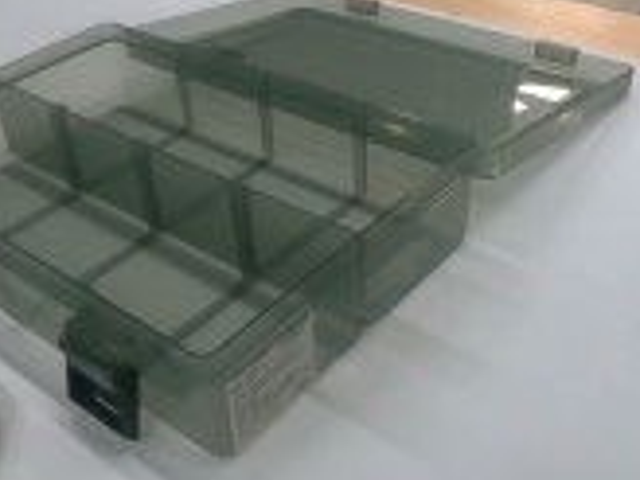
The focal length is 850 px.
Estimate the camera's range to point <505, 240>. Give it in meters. Roughly 0.307 meters from the viewpoint.
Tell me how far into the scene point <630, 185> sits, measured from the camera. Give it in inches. Its depth is about 13.0 inches.
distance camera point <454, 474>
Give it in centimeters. It's about 22.7 centimeters away.
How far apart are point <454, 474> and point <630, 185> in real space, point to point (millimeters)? Straight line: 158 millimeters.
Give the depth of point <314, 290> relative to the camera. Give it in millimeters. It's roughly 230 millimeters from the lens.
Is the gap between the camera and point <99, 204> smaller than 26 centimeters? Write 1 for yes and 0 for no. 0
